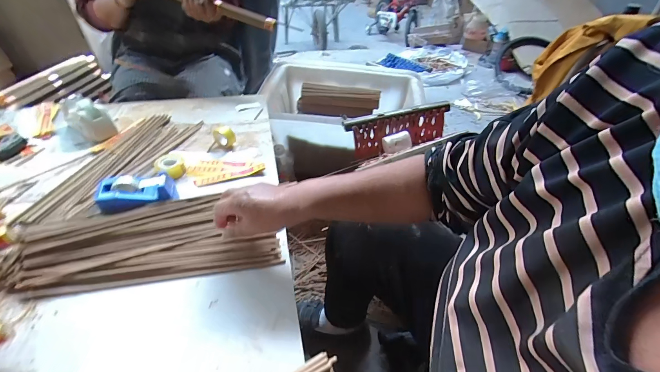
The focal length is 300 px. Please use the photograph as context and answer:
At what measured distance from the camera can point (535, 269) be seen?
7.51 inches

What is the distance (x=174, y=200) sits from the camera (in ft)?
1.500

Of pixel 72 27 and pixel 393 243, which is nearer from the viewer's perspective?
pixel 393 243

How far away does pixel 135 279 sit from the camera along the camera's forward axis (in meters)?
0.387

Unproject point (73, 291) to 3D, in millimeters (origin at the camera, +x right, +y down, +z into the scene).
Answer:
(-319, 131, 374)

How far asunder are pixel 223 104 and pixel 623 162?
715mm

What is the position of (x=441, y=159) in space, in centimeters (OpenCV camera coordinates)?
(13.3, -3.2, 35.9)

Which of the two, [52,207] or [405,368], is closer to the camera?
[52,207]

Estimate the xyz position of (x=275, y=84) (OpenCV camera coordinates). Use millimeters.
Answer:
(-209, -385, 1149)

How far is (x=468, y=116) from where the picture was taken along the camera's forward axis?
5.034ft

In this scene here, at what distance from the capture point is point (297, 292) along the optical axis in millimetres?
834

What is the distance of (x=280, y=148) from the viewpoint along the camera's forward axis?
39.54 inches

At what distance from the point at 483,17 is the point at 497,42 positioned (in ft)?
0.972

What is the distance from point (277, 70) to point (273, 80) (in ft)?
0.163

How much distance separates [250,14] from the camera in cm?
74.0

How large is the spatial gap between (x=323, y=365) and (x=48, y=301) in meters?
0.359

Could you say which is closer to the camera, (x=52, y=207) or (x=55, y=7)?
(x=52, y=207)

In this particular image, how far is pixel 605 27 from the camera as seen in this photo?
1161 millimetres

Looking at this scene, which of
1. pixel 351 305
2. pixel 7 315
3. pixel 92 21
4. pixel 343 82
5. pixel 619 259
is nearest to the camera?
pixel 619 259

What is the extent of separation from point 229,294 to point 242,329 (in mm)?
49

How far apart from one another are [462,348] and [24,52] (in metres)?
2.392

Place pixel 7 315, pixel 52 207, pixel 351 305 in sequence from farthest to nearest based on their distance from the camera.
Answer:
pixel 351 305, pixel 52 207, pixel 7 315

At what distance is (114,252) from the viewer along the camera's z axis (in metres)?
0.400
